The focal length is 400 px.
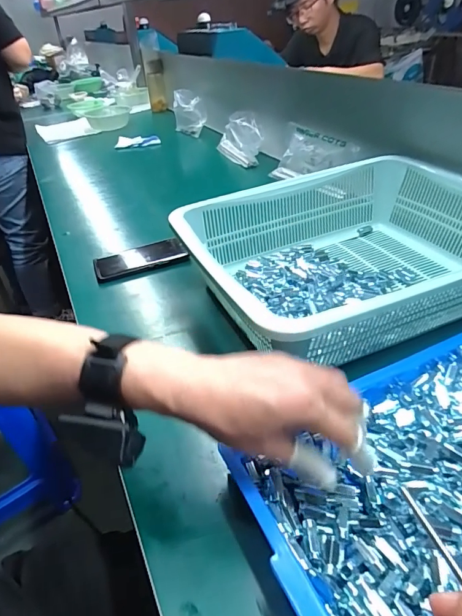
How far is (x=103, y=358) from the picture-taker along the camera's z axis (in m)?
0.307

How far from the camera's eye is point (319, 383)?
31.6cm

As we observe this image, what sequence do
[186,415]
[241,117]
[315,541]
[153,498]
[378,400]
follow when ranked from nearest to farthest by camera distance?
[186,415] → [315,541] → [153,498] → [378,400] → [241,117]

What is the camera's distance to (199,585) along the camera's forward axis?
12.54 inches

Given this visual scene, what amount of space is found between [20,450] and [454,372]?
37.89 inches

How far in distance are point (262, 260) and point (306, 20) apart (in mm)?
1420

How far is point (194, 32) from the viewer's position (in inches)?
55.90

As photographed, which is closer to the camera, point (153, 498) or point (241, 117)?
point (153, 498)

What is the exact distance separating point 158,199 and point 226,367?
1.301 m

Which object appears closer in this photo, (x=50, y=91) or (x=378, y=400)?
(x=378, y=400)

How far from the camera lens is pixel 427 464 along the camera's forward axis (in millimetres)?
365

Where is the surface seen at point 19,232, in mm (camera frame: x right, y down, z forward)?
(-795, -285, 1408)

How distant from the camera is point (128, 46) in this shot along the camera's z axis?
198.2cm

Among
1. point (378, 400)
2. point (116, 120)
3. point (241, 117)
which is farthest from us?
point (116, 120)

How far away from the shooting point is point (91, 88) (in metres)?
2.087

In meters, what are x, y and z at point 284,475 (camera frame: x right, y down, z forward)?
(0.045, 0.148, 0.376)

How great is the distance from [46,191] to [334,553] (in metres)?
1.030

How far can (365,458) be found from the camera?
32.1cm

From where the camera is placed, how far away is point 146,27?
1855 mm

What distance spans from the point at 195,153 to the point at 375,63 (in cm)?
78.0

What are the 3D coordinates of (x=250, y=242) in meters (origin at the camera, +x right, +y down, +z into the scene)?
(0.027, -0.110, 0.660)

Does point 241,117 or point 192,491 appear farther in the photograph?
point 241,117

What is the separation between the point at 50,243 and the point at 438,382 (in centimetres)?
139.5
